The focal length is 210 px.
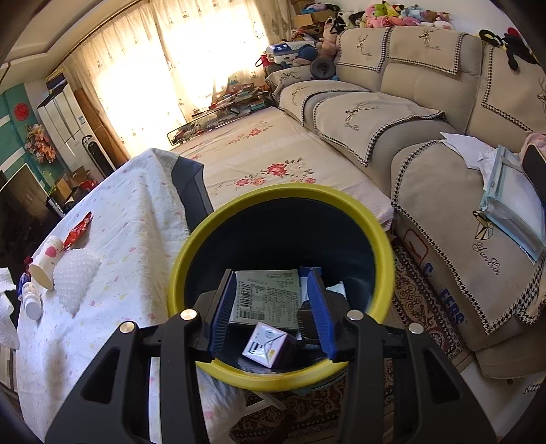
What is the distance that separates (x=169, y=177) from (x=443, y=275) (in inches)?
34.70

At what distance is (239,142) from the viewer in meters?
1.666

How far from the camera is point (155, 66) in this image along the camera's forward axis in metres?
1.785

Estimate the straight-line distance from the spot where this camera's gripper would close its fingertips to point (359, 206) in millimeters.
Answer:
140

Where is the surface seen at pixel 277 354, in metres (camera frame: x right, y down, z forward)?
(0.008, 0.153, 0.211)

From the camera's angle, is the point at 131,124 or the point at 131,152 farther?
the point at 131,152

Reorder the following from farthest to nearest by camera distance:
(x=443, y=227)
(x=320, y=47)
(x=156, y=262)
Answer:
(x=320, y=47) → (x=443, y=227) → (x=156, y=262)

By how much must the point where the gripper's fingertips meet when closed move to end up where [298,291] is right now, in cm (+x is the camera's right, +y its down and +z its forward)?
(4.5, 7.6, 20.4)

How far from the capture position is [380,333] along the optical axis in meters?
0.065

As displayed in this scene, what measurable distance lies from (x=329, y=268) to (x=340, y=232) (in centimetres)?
9.6

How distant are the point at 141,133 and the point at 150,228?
9.408 ft

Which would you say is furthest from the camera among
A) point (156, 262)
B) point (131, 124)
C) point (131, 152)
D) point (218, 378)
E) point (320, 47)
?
point (131, 152)

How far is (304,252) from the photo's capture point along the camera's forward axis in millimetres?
325

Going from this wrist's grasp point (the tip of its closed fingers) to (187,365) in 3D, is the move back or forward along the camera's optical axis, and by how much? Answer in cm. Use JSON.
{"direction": "back", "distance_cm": 7.8}

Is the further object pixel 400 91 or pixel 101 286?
pixel 400 91

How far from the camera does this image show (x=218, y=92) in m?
2.300

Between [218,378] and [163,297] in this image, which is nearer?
[218,378]

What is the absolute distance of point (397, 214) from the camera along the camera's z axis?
2.542ft

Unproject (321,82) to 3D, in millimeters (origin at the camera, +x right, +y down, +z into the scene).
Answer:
(415, -1149, 1395)

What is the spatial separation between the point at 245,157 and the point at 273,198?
125.7 centimetres

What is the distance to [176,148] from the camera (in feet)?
7.238

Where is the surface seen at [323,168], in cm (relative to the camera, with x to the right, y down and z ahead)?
(28.7, -30.3, 110.2)

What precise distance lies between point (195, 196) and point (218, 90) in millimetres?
2469

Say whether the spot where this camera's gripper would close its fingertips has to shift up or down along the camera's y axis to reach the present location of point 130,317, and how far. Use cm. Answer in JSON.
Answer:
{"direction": "down", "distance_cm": 4.8}

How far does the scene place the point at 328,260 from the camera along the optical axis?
0.316 meters

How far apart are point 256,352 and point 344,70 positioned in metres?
2.066

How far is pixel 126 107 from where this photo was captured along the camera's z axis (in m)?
1.976
